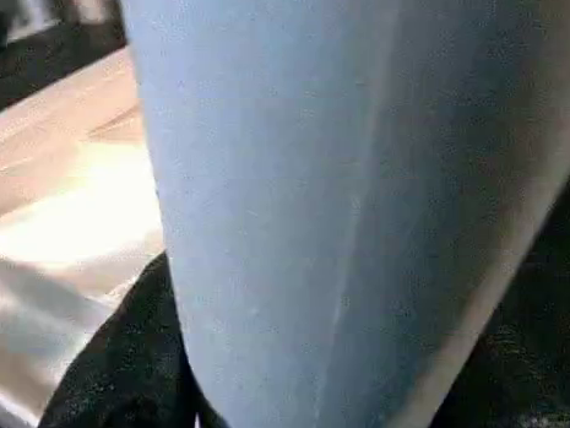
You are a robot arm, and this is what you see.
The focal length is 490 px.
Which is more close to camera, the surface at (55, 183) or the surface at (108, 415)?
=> That's the surface at (108, 415).
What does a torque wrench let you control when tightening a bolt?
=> It lets you control how much turning force is applied to the bolt.
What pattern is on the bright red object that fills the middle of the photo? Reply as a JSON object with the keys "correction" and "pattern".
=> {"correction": "The object filling the middle is pale blue-grey, not bright red.", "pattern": "none, it looks plain apart from a faint pale streak"}
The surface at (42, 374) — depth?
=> I'd say 22.4 cm.
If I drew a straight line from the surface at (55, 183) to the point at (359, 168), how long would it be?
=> Just about 36.4 cm.
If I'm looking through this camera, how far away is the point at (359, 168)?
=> It's 4.3 cm away.
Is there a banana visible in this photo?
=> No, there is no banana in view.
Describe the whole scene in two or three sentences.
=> A large, smooth, pale blue-grey object fills the middle of the view, narrowing towards the bottom. Dark material sits on either side of its lower end. A brightly lit, beige, shiny-looking area is on the left.
